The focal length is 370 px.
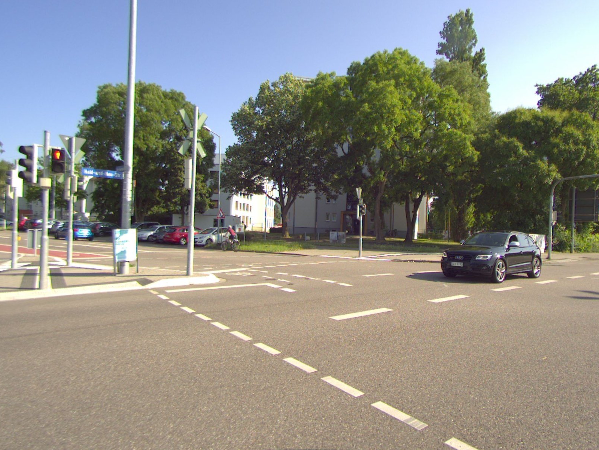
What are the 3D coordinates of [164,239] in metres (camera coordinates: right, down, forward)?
(-11.21, 1.16, 31.14)

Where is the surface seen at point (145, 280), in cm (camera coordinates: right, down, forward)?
(-388, 135, 943)

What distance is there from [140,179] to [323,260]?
155 ft

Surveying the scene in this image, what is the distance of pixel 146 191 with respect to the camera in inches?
2196

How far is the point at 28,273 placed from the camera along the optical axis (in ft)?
34.2

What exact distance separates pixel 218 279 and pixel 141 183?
50.2 meters

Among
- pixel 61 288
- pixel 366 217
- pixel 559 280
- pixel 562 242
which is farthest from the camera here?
pixel 366 217

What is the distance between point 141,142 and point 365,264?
148 feet

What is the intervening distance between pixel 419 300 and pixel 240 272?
20.4 feet

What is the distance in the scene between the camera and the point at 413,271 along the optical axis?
13.4m

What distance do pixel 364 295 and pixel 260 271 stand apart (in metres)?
4.86

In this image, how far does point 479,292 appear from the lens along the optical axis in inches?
357

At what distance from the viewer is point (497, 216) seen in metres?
29.8

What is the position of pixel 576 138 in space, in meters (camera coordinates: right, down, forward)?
(20.49, -6.12, 26.57)

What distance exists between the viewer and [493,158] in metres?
27.9

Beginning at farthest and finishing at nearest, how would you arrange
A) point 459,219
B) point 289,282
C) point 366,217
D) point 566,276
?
point 366,217 → point 459,219 → point 566,276 → point 289,282

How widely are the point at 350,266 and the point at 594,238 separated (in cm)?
3541

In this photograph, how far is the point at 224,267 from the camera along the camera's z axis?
13.3 m

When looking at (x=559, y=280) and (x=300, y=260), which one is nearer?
(x=559, y=280)

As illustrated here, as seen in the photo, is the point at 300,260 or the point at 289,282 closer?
the point at 289,282

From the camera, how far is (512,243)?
495 inches

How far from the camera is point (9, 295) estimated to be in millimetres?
7677
